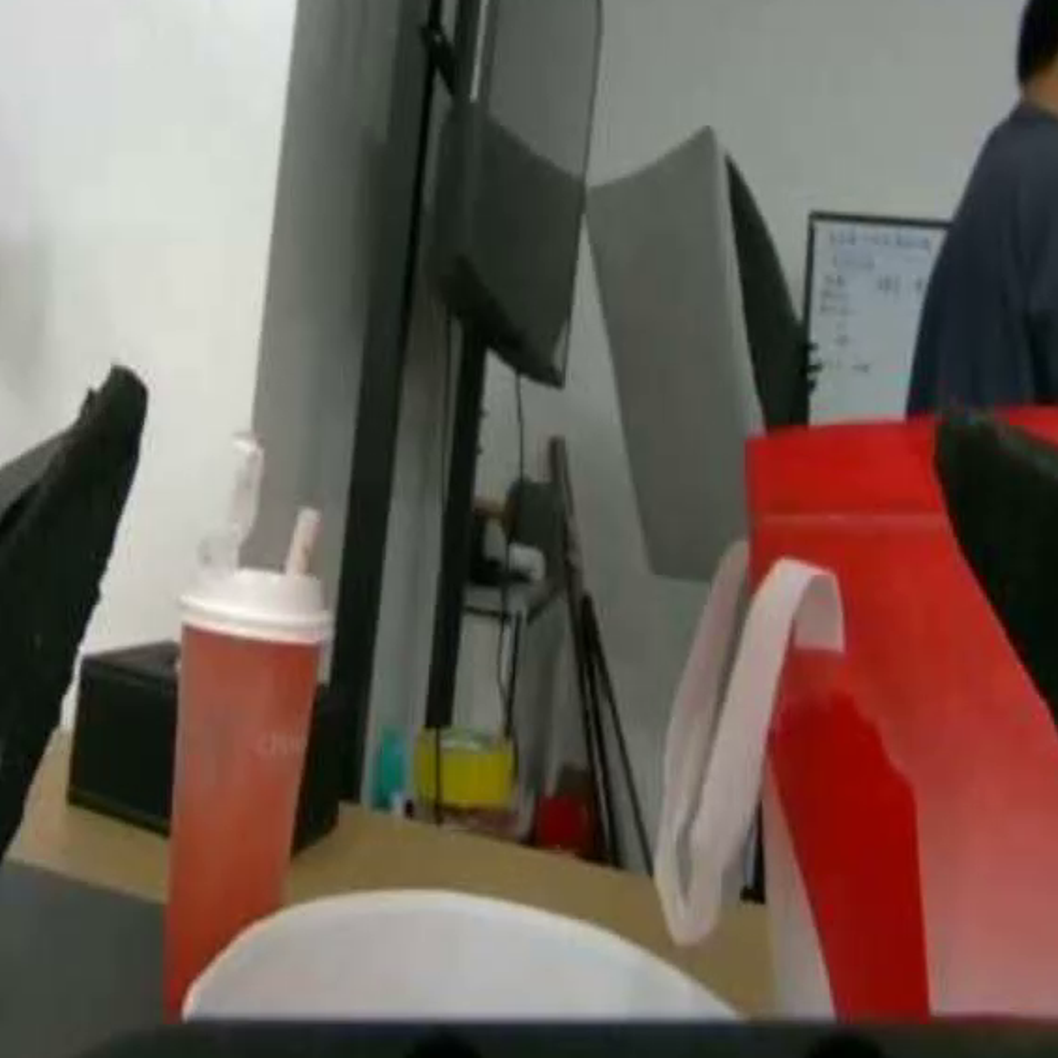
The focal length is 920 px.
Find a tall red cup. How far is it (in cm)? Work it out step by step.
Pixel: (255, 624)
Endpoints: (173, 791), (297, 798)
Apparent size = √((297 - 173)² + (798 - 791)²) = 124 px
Actual size ≈ 6.8 cm
Distance from the camera = focal length × actual size / apparent size = 920 × 6.8 / 124 = 50.5 cm
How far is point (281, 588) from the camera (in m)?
0.500
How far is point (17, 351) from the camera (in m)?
0.986
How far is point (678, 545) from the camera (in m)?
1.992
